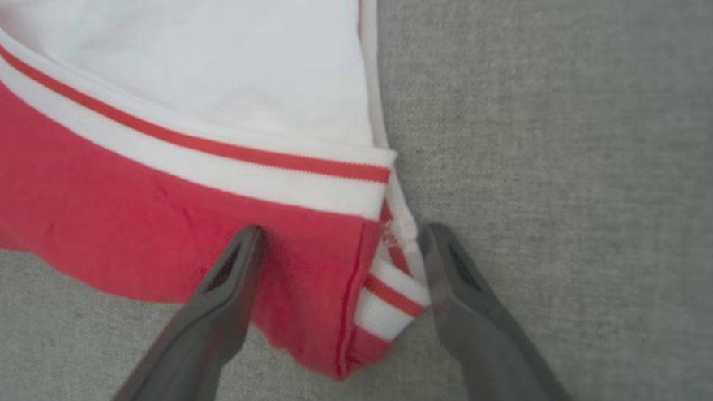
**Question:** Estimate depth: point (466, 45). A rough figure will do.
**Answer:** 94 mm

**Question:** How far into the scene is point (149, 121), counting from the camera? A rough figure will do.
**Answer:** 114 mm

**Question:** Checking: how far is point (375, 385) from my camera right now? A rough figure will do.
**Answer:** 99 mm

**Question:** From where this photo was taken, how far away is point (148, 80)? A rough figure will do.
**Answer:** 117 mm

**Question:** I'm wondering how far point (466, 45) is from point (349, 391). A rough figure will do.
**Answer:** 89 mm

